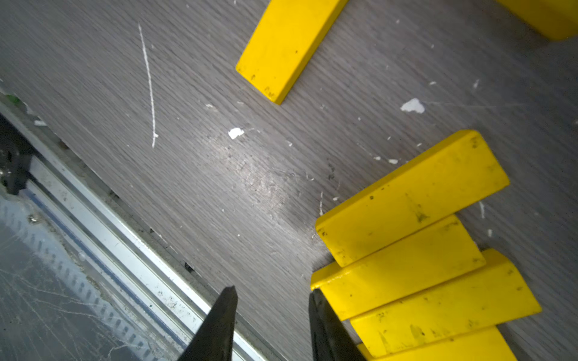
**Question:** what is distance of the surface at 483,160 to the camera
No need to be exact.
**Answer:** Approx. 93 millimetres

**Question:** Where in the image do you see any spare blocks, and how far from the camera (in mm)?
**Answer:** 404,268, 113 millimetres

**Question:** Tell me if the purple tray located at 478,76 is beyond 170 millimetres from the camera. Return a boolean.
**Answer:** Purple tray not visible

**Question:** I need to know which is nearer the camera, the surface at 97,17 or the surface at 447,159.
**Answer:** The surface at 447,159

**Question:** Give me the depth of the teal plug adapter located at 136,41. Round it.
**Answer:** Not in view

